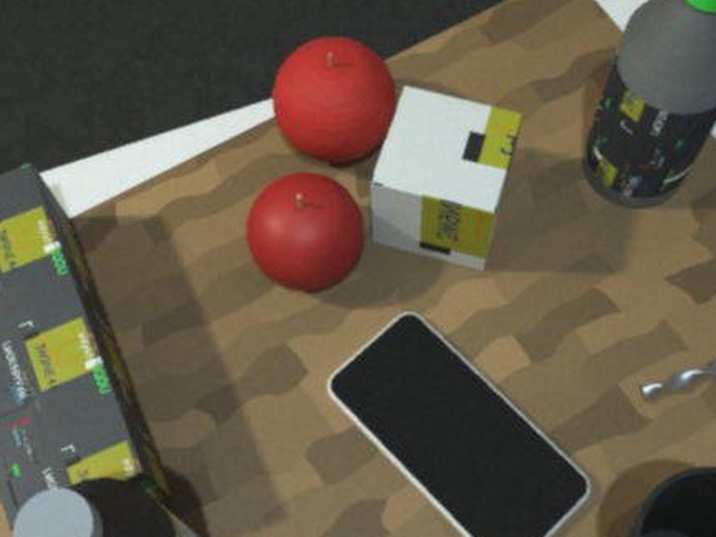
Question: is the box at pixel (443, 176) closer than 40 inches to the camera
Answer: yes

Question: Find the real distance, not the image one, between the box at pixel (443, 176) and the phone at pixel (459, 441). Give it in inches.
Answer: 6.0

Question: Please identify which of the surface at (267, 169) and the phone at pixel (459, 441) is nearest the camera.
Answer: phone at pixel (459, 441)

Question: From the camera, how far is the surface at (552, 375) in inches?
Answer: 22.3

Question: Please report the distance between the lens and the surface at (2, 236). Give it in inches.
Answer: 21.4

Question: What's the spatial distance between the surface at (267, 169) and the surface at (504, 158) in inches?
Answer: 6.7

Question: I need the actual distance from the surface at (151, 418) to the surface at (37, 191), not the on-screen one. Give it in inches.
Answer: 5.8

